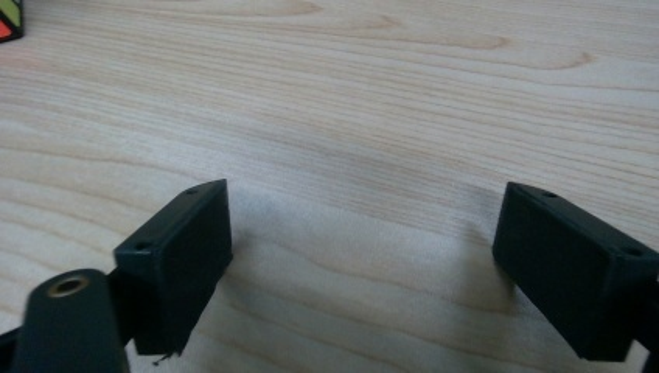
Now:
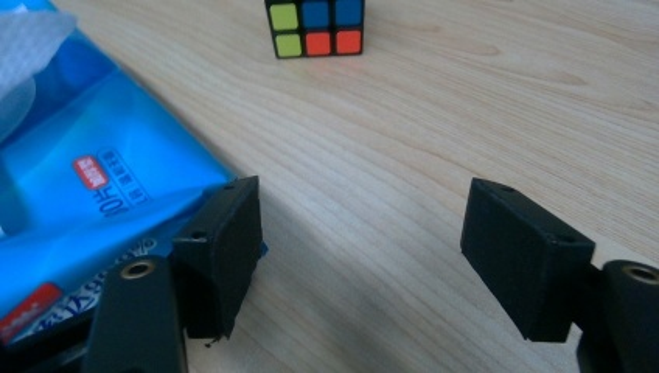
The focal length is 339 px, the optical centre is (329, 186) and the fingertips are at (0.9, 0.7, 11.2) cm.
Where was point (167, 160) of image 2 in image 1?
out of view
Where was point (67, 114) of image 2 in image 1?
out of view
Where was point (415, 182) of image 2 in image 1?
[89, 214]
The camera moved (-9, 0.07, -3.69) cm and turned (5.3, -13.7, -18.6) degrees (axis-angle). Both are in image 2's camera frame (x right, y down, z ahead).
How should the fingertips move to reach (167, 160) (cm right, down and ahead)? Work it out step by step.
In image 1: out of view, so can't triangulate
Depth ~ 14.6 cm
Right of the camera = (x - centre x) * depth / focal length = (167 - 329) * 14.6 / 339 = -7.0 cm
Down from the camera = (y - centre y) * depth / focal length = (160 - 186) * 14.6 / 339 = -1.1 cm
Offset = (right, down, depth) - fingertips = (-7.0, -1.1, 14.6) - (0.9, 0.7, 11.2) = (-7.9, -1.8, 3.4) cm
Is that point where the fingertips would close? no
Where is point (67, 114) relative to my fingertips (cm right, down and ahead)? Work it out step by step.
In image 1: out of view, so can't triangulate
Depth ~ 16.2 cm
Right of the camera = (x - centre x) * depth / focal length = (67 - 329) * 16.2 / 339 = -12.5 cm
Down from the camera = (y - centre y) * depth / focal length = (114 - 186) * 16.2 / 339 = -3.4 cm
Offset = (right, down, depth) - fingertips = (-12.5, -3.4, 16.2) - (0.9, 0.7, 11.2) = (-13.4, -4.1, 5.0) cm
Is that point where the fingertips would close? no
